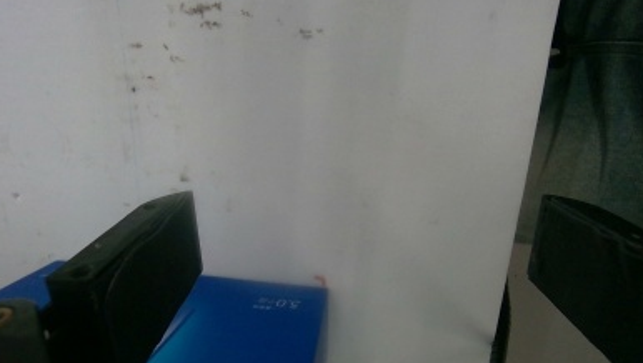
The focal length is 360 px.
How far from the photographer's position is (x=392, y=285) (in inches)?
11.46

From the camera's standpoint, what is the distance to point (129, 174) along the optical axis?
0.959 feet

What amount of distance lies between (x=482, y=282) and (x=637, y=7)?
28.7 centimetres

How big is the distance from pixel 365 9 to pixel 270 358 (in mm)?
234

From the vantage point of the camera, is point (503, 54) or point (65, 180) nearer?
point (503, 54)

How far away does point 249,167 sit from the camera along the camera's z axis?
0.28m

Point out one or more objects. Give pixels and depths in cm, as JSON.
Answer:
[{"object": "blue box", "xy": [247, 332], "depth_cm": 24.6}]

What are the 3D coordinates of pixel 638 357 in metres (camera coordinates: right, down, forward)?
(0.059, 0.032, 0.065)

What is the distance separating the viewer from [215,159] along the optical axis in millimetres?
280

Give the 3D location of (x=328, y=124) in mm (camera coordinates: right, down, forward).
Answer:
(6, -42, 264)

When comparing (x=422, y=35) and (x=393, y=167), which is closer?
(x=422, y=35)

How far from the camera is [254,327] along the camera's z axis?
0.25 metres

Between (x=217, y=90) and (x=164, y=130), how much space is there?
0.177 feet

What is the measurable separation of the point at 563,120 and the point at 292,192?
28.9cm

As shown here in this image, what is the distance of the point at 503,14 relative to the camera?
232 millimetres

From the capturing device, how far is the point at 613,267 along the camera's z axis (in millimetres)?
68

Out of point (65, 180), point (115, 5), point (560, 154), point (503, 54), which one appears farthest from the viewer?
point (560, 154)

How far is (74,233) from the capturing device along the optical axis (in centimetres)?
31.4
